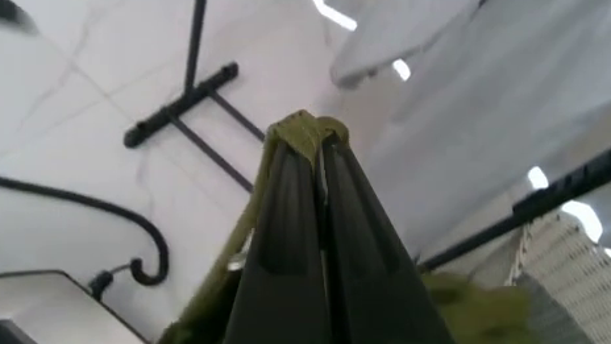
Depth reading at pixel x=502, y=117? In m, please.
0.486 metres
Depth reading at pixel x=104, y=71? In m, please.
1.092 metres
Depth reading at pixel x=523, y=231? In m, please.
0.723 metres
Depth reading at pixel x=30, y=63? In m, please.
1.026 metres
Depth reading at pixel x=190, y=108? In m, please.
1.119 metres
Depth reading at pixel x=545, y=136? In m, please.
0.426 metres
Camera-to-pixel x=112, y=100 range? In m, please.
1.059 metres
